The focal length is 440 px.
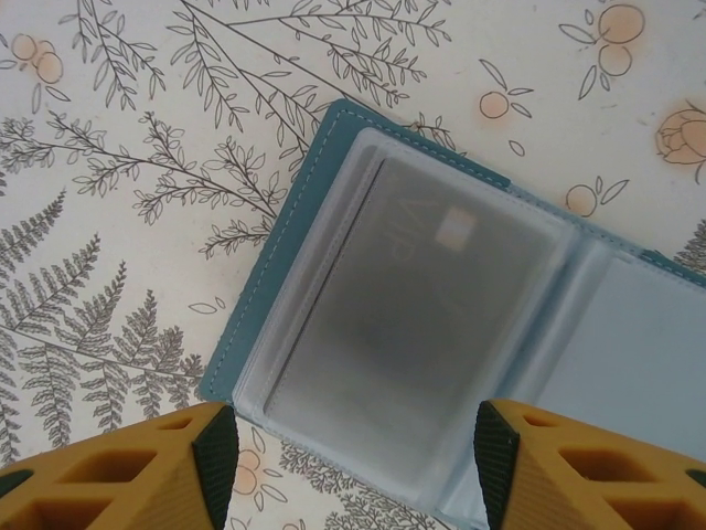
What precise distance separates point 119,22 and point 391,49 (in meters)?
0.086

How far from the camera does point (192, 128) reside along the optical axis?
0.453 ft

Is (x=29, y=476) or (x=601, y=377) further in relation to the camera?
(x=601, y=377)

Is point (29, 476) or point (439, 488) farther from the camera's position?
point (439, 488)

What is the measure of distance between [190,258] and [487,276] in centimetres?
9.3

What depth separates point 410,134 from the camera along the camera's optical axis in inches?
5.11

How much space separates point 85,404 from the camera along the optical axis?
0.150m

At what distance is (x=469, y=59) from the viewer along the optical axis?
13.0 centimetres

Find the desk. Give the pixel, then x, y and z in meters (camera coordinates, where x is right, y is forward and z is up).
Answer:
[111,166], at (-0.079, 0.141, 0.032)

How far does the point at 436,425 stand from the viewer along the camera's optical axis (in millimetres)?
131

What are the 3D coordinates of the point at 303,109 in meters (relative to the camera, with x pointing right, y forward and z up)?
(-0.016, 0.135, 0.048)

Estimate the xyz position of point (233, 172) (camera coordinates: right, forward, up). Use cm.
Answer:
(-3.8, 13.8, 2.9)

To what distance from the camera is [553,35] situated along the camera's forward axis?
0.127 meters

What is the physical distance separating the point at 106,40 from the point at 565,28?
0.465 feet

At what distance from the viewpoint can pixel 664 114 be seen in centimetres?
12.7

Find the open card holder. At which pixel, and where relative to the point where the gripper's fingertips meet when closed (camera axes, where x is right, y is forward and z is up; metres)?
(585, 320), offset (0.066, 0.031, 0.018)

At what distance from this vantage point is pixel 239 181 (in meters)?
0.138

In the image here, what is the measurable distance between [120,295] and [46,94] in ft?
0.228

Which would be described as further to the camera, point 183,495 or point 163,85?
point 163,85
